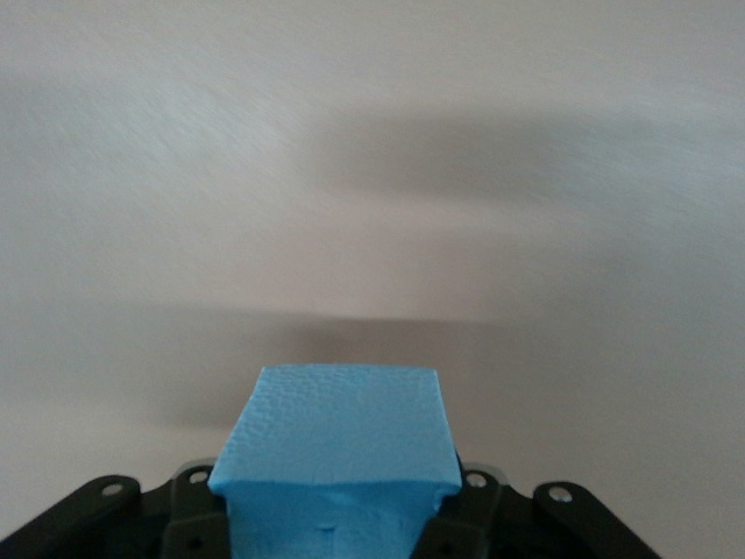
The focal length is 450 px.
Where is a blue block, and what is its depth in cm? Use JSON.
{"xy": [338, 465], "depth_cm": 10.5}
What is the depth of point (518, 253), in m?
0.19
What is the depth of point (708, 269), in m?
0.19
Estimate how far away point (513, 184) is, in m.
0.18
